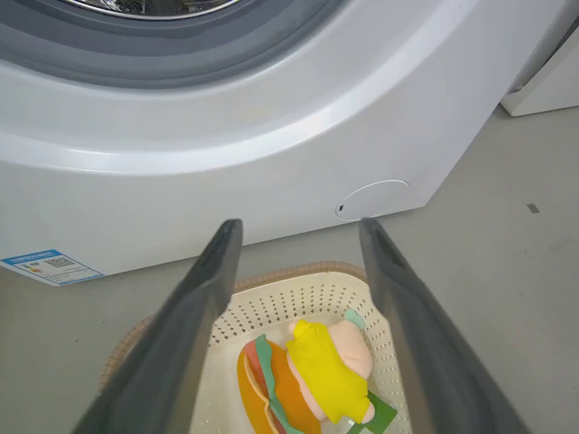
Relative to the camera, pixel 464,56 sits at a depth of 9.4in.
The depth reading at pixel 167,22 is 10.4in.
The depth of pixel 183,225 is 15.0in.
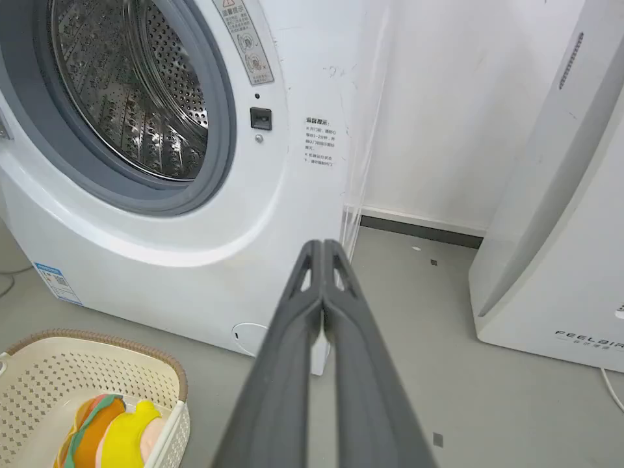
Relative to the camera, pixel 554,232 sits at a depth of 18.6in.
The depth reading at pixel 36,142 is 17.8in.
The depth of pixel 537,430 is 21.3in.
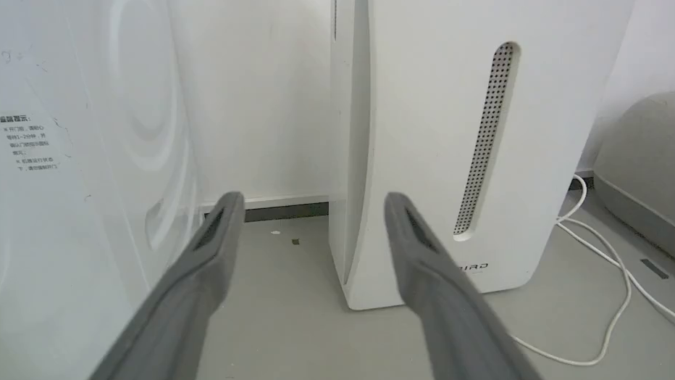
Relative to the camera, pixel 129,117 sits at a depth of 15.5in.
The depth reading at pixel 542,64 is 19.2in.
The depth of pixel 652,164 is 33.4in.
